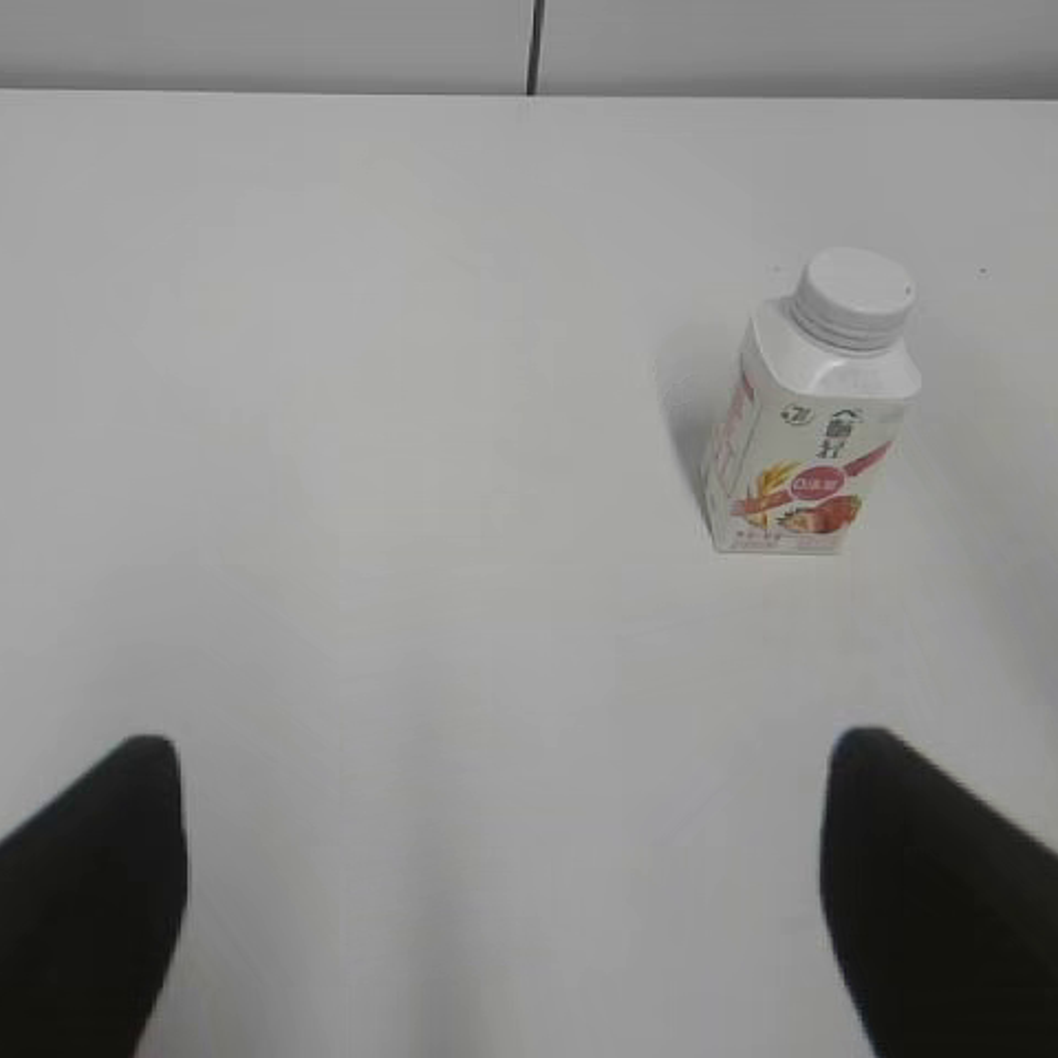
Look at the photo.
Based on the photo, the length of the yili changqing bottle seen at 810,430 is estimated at 12.5 cm.
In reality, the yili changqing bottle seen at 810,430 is 6.1 cm wide.
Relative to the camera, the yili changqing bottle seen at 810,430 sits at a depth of 40.4 cm.
